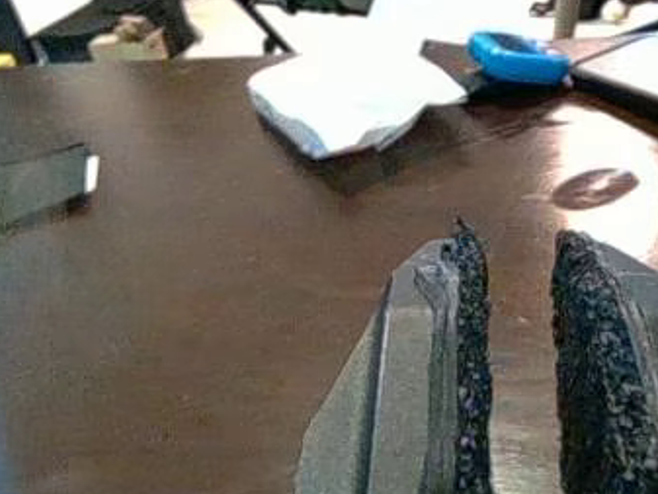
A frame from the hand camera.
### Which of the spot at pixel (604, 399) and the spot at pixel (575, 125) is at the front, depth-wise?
the spot at pixel (604, 399)

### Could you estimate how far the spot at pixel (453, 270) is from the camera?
9.4 cm

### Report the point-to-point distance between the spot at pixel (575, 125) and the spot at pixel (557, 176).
5.5 cm

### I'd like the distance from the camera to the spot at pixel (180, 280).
40.5 cm

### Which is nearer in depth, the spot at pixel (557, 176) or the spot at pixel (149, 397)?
the spot at pixel (149, 397)

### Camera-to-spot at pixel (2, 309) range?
42.0 cm

